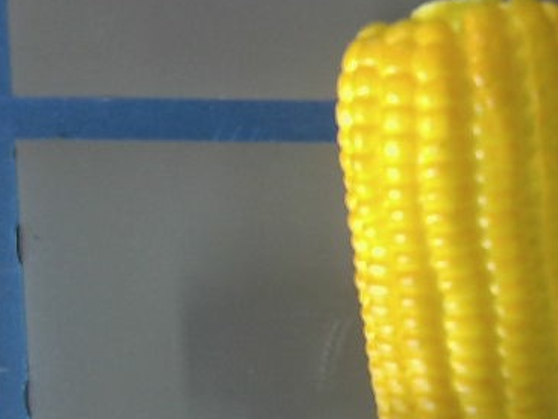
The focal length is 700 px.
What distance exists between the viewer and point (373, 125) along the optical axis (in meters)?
0.127

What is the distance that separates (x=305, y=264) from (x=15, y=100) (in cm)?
7.9

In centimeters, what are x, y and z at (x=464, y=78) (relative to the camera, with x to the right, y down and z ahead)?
(3.2, -2.3, 11.8)

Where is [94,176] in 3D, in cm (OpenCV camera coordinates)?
(-4.4, -0.8, 17.6)

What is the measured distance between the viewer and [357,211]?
13.5 centimetres

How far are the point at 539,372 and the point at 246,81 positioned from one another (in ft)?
0.305

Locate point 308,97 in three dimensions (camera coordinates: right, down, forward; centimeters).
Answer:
(0.7, -2.6, 16.6)

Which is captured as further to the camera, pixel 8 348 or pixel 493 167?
pixel 8 348

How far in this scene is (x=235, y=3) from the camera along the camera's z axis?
0.166m

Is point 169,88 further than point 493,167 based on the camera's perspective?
Yes

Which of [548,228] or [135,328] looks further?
[135,328]

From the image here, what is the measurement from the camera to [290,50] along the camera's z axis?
0.166 metres

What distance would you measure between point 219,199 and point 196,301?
0.026 meters

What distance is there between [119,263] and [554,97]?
4.34 inches

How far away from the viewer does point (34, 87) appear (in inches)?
6.90

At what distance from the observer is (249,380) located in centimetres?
17.7

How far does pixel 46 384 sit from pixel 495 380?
11.6cm

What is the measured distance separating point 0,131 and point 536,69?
12.6 cm

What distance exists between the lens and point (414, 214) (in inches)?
4.90

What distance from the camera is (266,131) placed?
169 millimetres

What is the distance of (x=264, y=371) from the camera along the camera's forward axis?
0.176 meters
